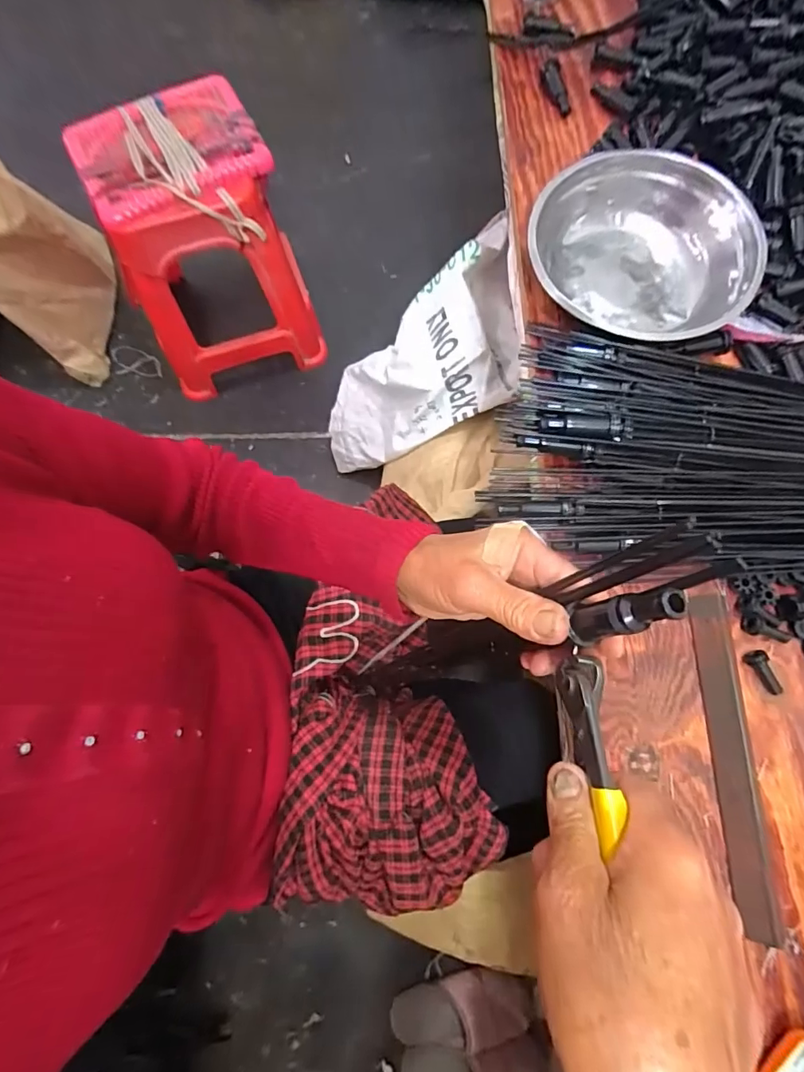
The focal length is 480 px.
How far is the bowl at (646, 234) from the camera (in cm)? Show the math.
Edge pixels: (527, 246), (767, 246)
Real size ≈ 24.2 cm
Size in pixels = 767 − 527 = 240 px
Distance from the camera = focal length × real size / size in pixels = 480 × 24.2 / 240 = 48.4 cm
